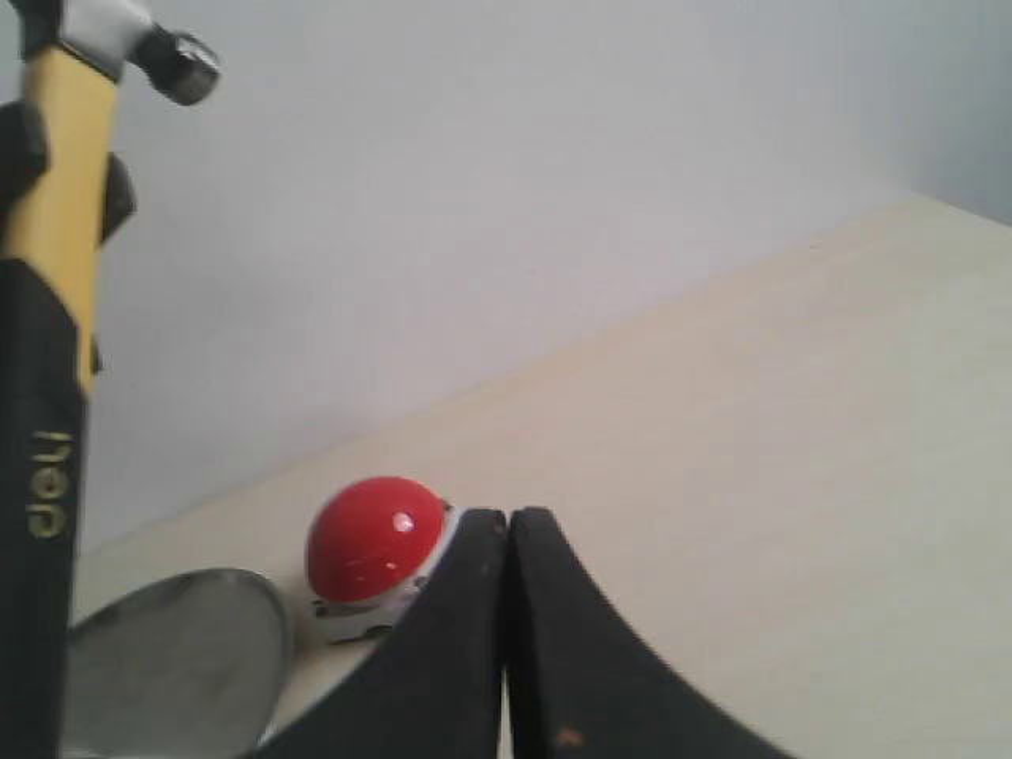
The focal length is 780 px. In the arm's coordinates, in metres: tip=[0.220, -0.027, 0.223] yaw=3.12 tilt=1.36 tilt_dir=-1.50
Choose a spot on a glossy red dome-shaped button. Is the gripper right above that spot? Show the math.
Glossy red dome-shaped button: pixel (377, 530)
Where the gripper would land: below the image
Gap right in the image ≈ -0.161 m
Gap up in the image ≈ 0.239 m
Image right, in the arm's axes = (cos(yaw), sin(yaw)) = (cos(3.12), sin(3.12)) = (-1.000, 0.022)
Image up, in the arm's axes = (-sin(yaw), cos(yaw)) = (-0.022, -1.000)
Move = gap right × image right + gap up × image up = -0.161 × (-1.000, 0.022) + 0.239 × (-0.022, -1.000) = (0.156, -0.243) m
Target = tip + move = (0.220, -0.027) + (0.156, -0.243) = (0.376, -0.270) m
Distance to move = √(0.156² + (-0.243)²) = 0.289 m
Lined up (within 0.02 m)? 0.289 ≥ 0.02, so no
